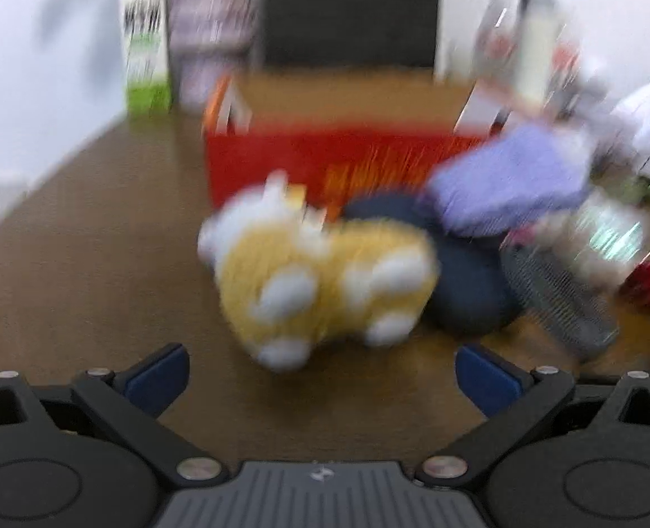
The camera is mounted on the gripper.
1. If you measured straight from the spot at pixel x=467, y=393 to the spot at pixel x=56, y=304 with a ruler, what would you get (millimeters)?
~231 millimeters
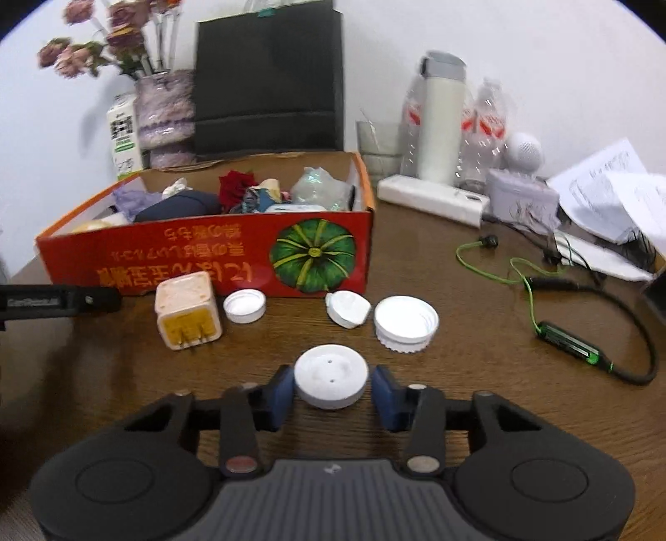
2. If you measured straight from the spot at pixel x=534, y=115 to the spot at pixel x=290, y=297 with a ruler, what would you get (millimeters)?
~579 millimeters
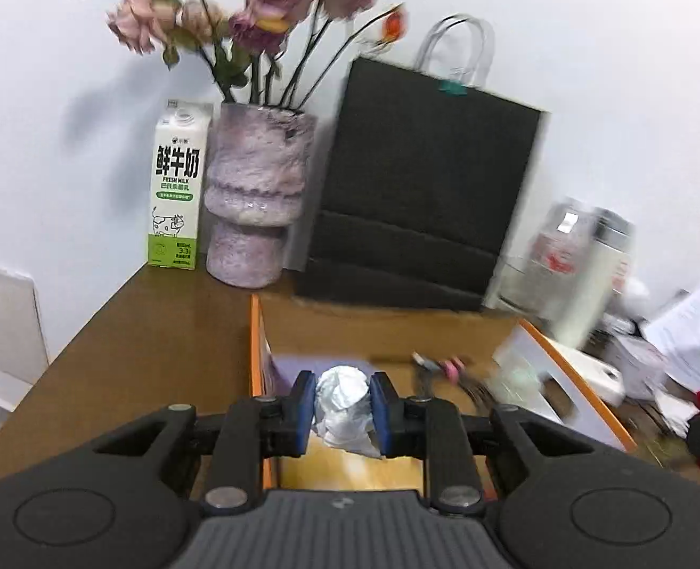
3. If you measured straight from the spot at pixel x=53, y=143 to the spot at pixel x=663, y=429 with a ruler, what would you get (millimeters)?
~1070 millimeters
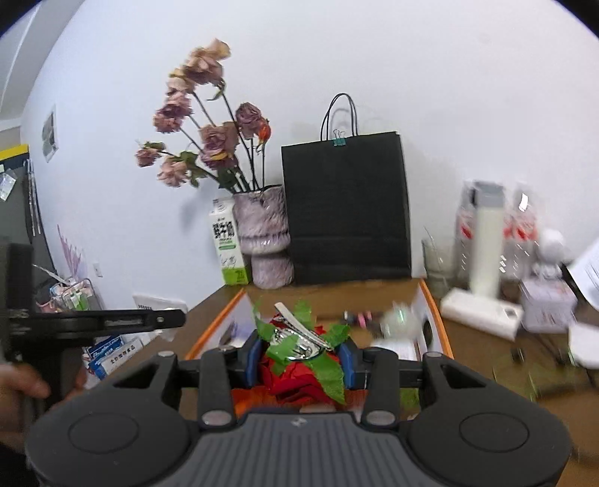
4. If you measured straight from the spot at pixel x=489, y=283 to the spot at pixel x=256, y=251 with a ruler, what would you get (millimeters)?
~492 millimeters
